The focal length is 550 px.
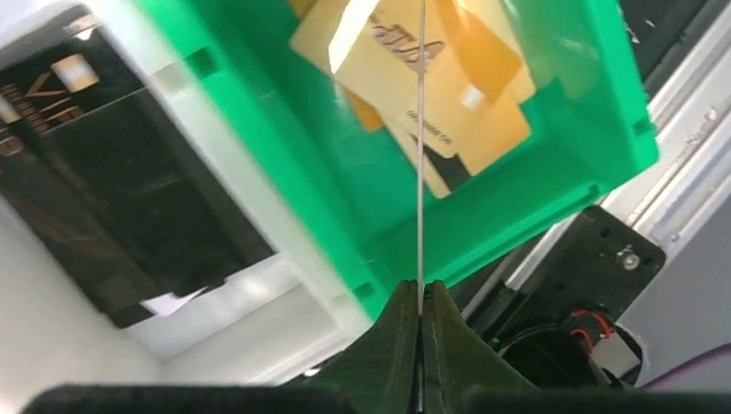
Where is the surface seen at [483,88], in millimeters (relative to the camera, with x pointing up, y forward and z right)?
(51, 237, 51)

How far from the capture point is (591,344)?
0.33 metres

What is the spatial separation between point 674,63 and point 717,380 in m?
0.25

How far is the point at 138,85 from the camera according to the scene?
0.21 metres

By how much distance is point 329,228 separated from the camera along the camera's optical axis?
178mm

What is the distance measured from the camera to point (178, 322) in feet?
0.89

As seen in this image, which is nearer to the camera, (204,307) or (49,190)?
(49,190)

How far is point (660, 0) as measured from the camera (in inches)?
9.96

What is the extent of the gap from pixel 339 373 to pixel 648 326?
12.63 inches

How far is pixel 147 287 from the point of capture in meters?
0.25

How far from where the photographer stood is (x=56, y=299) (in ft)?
0.78

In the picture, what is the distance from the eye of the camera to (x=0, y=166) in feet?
0.71

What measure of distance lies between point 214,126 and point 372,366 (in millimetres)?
95

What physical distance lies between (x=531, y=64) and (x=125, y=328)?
0.710 ft

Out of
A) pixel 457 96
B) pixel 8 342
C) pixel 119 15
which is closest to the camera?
pixel 119 15

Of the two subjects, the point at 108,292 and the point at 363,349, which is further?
the point at 108,292

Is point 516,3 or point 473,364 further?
point 516,3

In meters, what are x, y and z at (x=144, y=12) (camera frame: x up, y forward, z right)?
(0.048, 0.144, -0.054)

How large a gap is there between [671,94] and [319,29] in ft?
0.61

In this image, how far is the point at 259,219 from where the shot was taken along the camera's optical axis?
0.570ft

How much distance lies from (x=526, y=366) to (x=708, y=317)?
159mm

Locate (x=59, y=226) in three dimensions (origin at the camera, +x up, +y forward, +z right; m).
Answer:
(-0.008, 0.230, -0.119)

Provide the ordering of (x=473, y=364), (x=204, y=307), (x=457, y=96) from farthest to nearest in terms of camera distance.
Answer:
1. (x=204, y=307)
2. (x=457, y=96)
3. (x=473, y=364)
